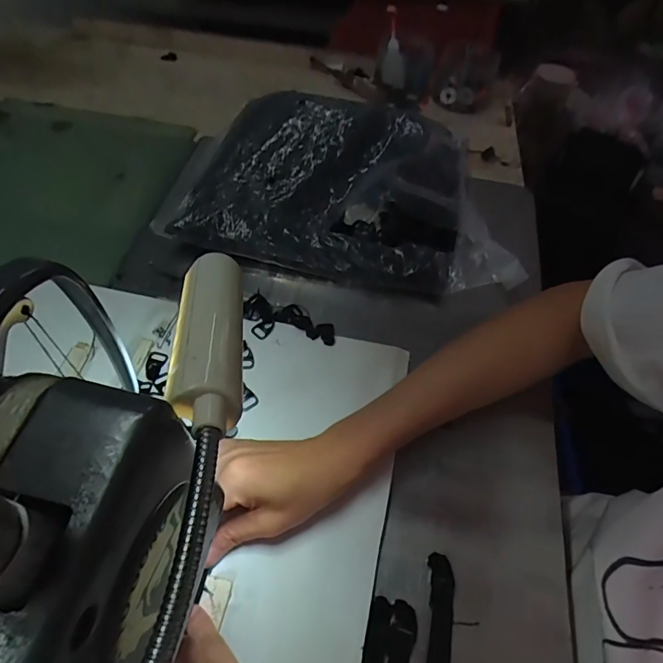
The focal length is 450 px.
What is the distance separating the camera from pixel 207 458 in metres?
0.124

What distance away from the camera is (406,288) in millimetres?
429

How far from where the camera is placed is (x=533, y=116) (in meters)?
0.963

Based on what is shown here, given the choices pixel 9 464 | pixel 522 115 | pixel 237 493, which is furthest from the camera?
pixel 522 115

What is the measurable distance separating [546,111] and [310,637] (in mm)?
1035

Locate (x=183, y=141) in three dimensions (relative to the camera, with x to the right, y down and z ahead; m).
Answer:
(-0.177, -0.226, 0.536)

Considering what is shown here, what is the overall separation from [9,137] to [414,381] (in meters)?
0.568

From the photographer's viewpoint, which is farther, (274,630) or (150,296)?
(150,296)

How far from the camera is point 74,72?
0.619 meters

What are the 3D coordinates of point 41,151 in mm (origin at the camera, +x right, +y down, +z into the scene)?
(-341, -212, 529)

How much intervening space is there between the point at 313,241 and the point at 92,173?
0.916 ft

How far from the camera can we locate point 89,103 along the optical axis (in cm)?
61.2

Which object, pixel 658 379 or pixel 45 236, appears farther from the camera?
pixel 45 236

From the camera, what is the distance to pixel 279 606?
11.29 inches

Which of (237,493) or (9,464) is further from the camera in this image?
(237,493)

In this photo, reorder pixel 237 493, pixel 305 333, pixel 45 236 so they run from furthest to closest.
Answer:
pixel 45 236
pixel 305 333
pixel 237 493

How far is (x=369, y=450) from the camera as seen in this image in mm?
305

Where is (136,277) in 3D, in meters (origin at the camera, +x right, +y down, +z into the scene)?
(-0.187, -0.051, 0.431)

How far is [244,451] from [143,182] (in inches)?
13.83

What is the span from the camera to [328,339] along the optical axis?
0.397 m

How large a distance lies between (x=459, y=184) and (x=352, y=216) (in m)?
0.124

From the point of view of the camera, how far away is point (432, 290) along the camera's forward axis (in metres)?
0.424

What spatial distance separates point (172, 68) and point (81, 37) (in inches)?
7.17
